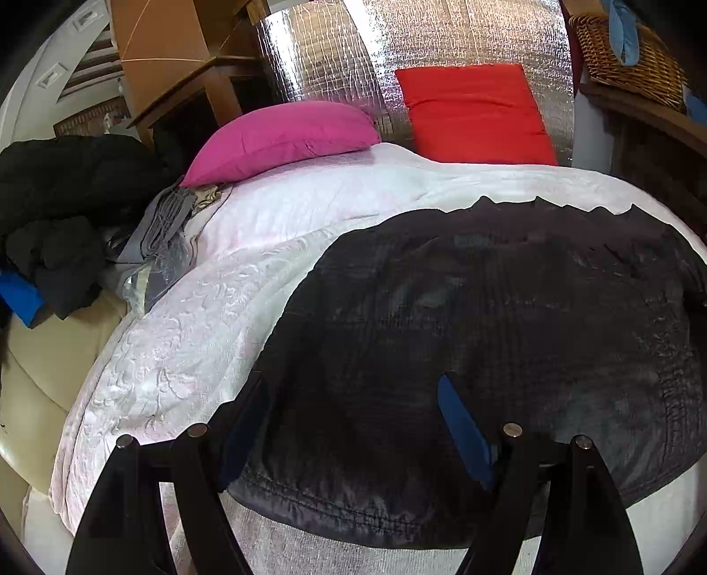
Relative to the camera, the surface at [510, 177] sits at a depth of 396 millimetres.
The distance between the lens and the surface at [128, 329] is 386 millimetres.
The distance from the camera to the surface at [228, 283] is 375 millimetres.
In camera coordinates, the surface at [186, 238] has a depth of 481 millimetres.
As for the surface at [412, 435] and the surface at [399, 507], the farther away is the surface at [412, 435].
The range from the camera to the surface at [223, 420] is 76 millimetres.
